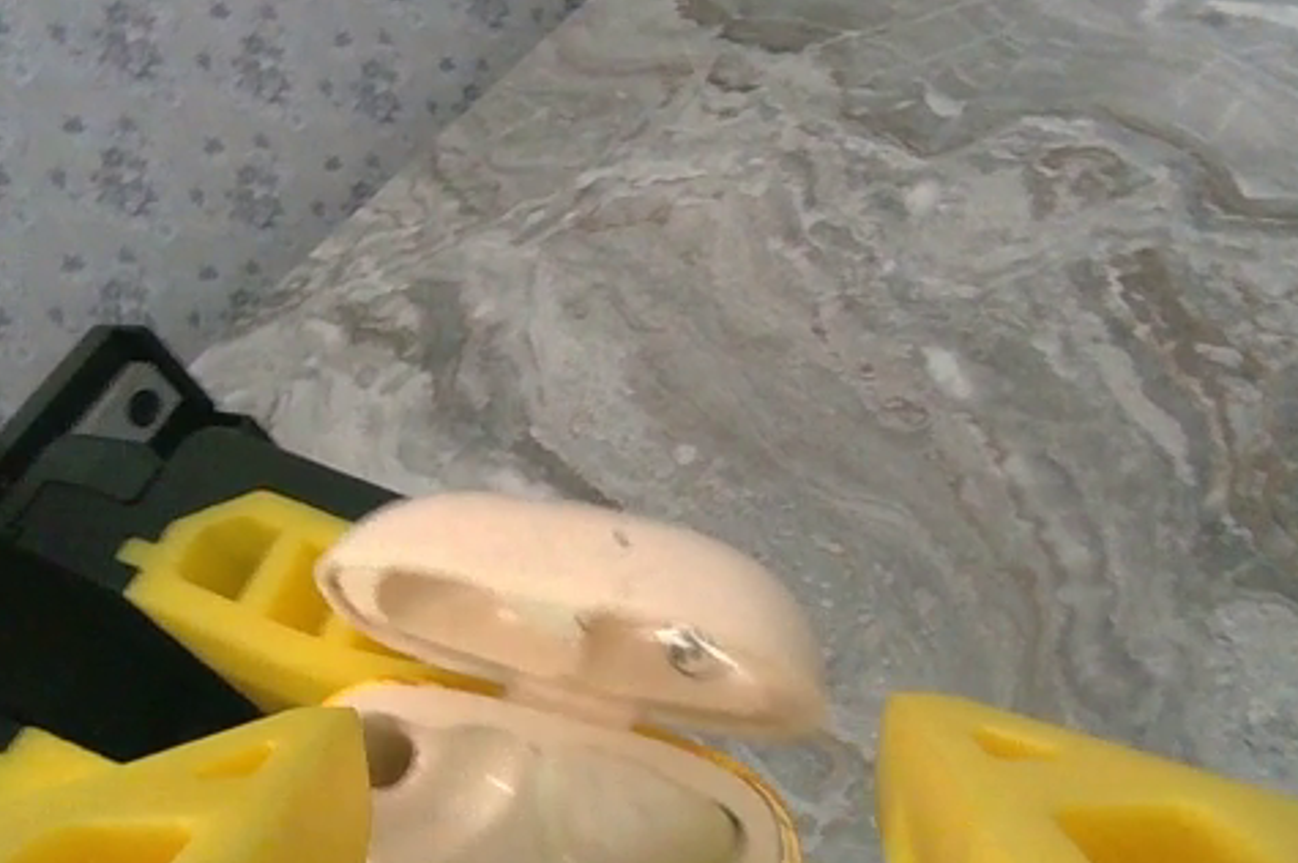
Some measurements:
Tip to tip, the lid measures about 5.0 cm.
